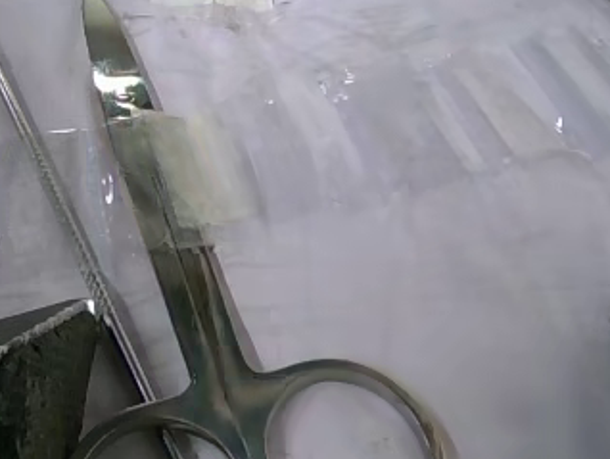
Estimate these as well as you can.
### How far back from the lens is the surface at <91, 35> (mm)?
145 mm

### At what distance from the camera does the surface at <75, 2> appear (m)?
0.16 m

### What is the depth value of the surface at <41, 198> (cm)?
12 cm

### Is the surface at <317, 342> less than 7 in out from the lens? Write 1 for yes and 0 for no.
1

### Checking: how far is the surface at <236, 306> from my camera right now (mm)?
106 mm

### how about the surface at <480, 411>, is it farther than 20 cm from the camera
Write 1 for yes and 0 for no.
0

